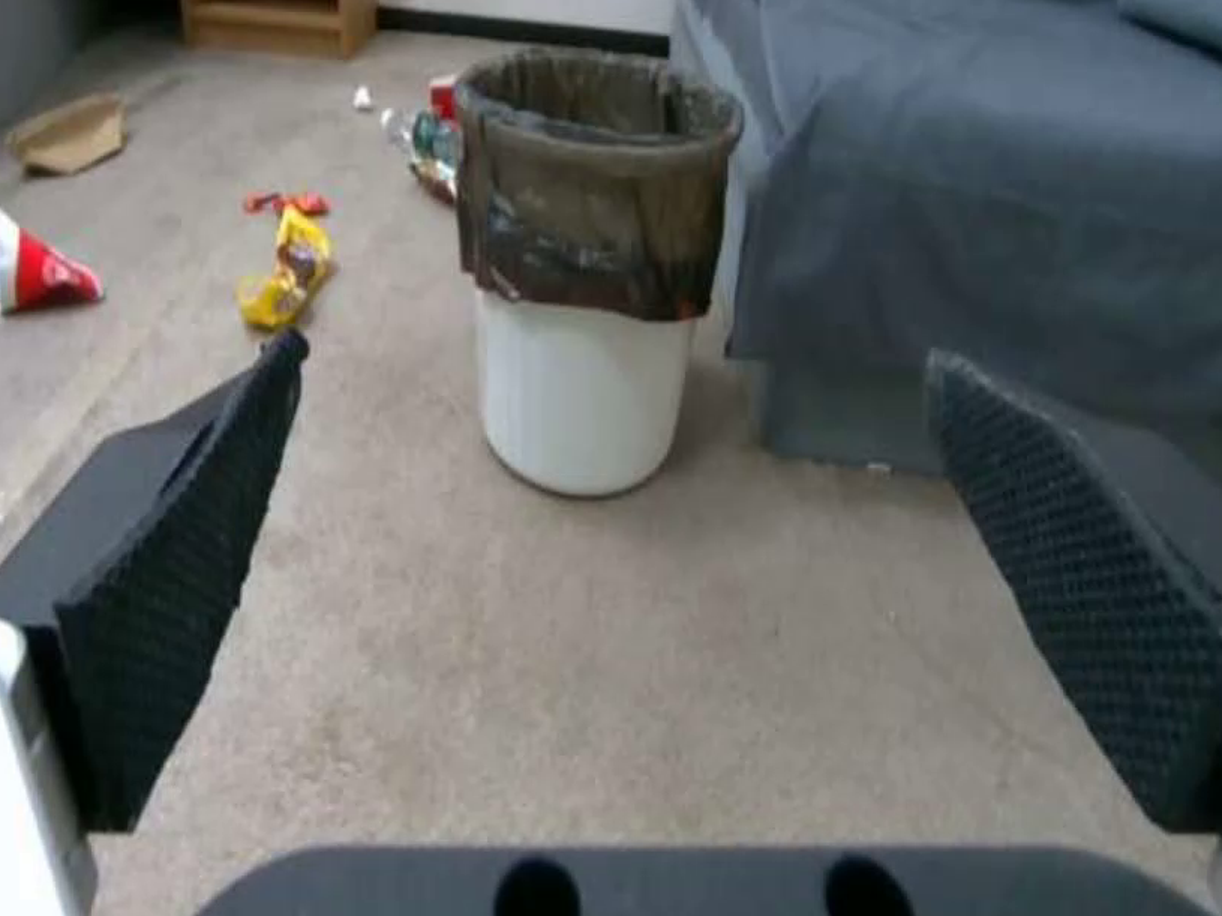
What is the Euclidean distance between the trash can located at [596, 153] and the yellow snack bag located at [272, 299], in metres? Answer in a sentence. Measured point to point, the trash can located at [596, 153] and the yellow snack bag located at [272, 299] are 0.467 m apart.
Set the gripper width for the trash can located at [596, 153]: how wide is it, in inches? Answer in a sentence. The breadth of the trash can located at [596, 153] is about 8.0 in.
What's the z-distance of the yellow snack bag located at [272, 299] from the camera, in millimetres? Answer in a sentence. The camera sees the yellow snack bag located at [272, 299] at a depth of 830 mm.
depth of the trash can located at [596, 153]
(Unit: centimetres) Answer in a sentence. Looking through the camera, the trash can located at [596, 153] is about 53.0 cm away.
